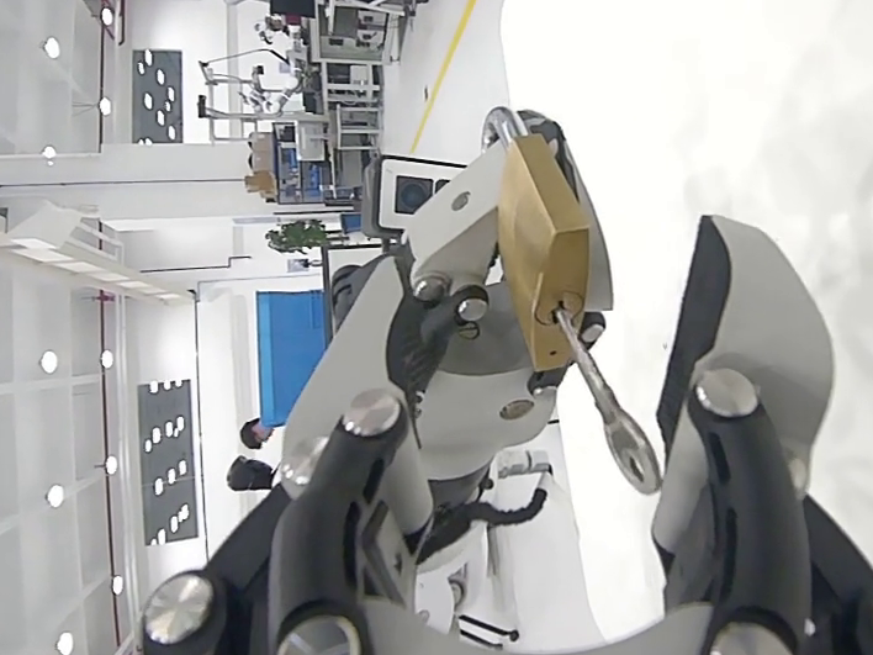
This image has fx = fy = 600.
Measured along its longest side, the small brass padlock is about 6.4 centimeters.
